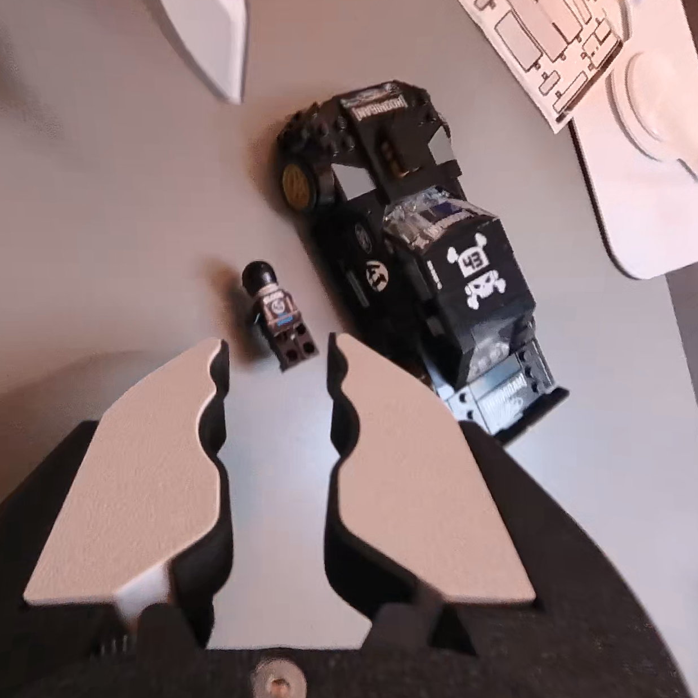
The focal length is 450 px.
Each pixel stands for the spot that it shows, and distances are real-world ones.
what is distance between the spot at pixel (164, 327) and the spot at pixel (425, 317)
Tell me briefly.
Answer:
Around 10.3 centimetres.
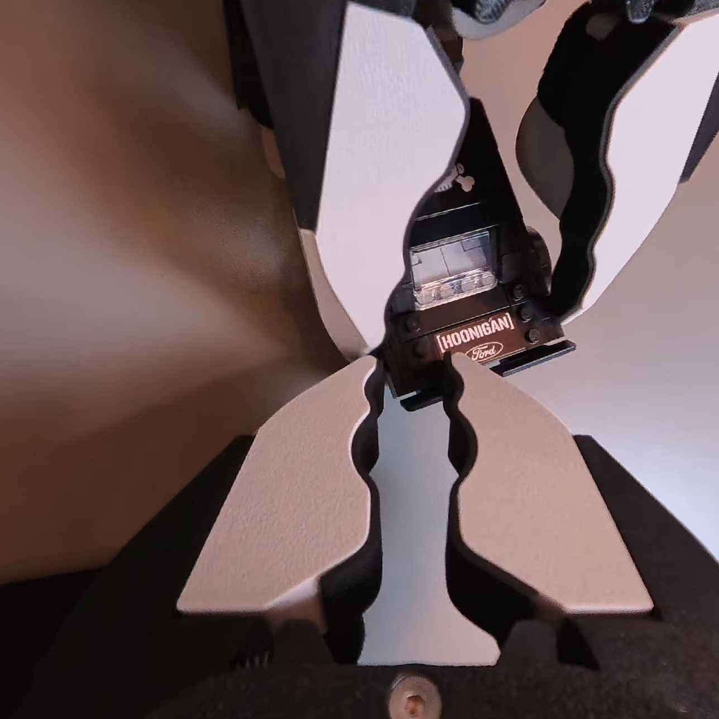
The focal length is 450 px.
what is distance between the spot at pixel (61, 451) and the spot at pixel (590, 579)
Tell me briefly.
Answer:
Around 16.2 centimetres.
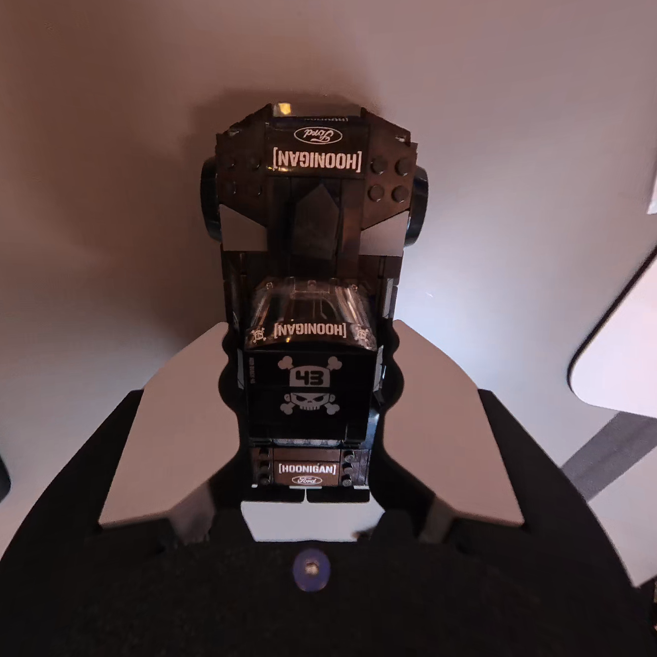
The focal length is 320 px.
what is distance between the spot at pixel (126, 169) and the spot at pixel (157, 429)
Tell me briefly.
Answer:
Around 11.8 centimetres.
